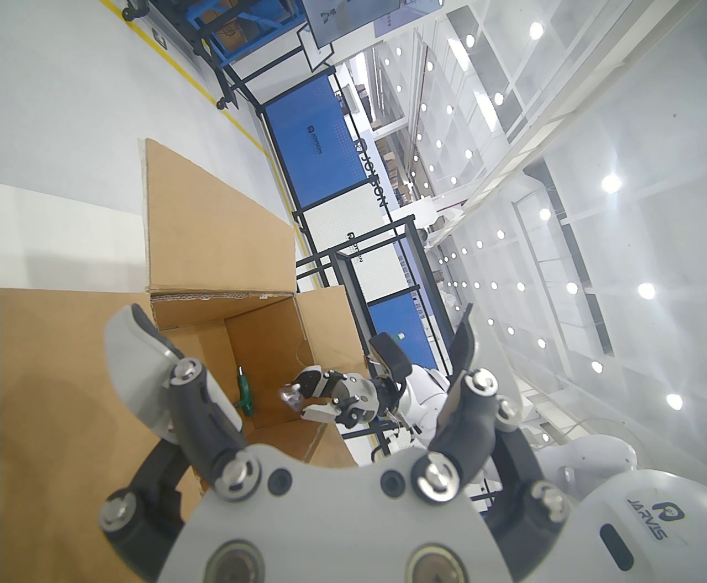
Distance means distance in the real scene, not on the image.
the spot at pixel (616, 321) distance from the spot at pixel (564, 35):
3.88 m
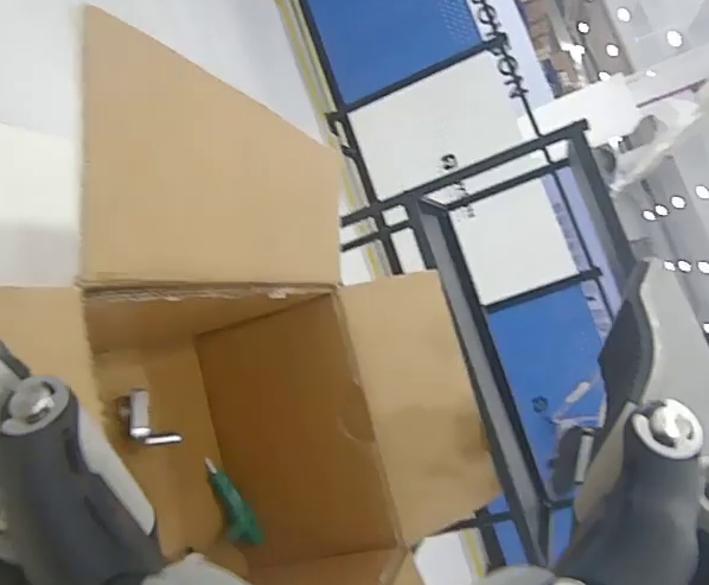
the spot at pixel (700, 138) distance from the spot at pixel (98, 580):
6.73 m
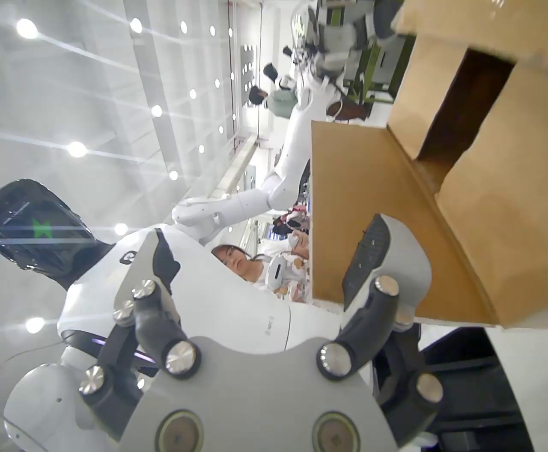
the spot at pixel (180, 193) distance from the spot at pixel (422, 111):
6.03 m
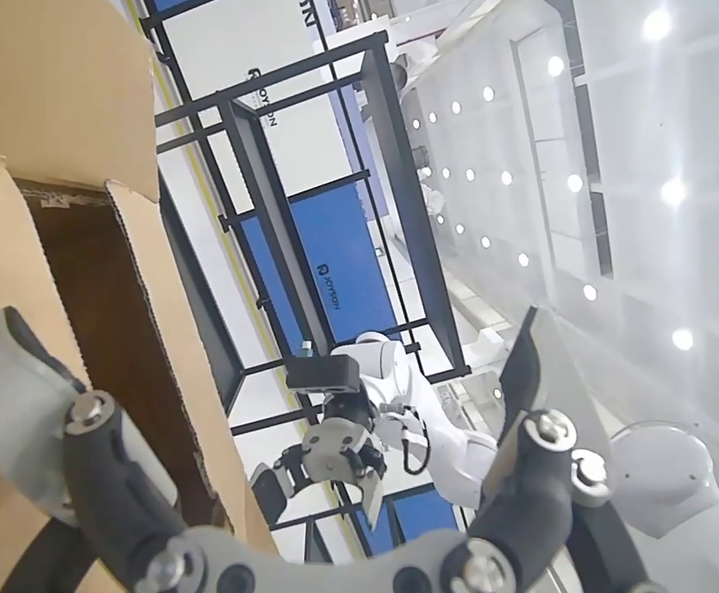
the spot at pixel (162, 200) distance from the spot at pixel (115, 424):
1.28 m
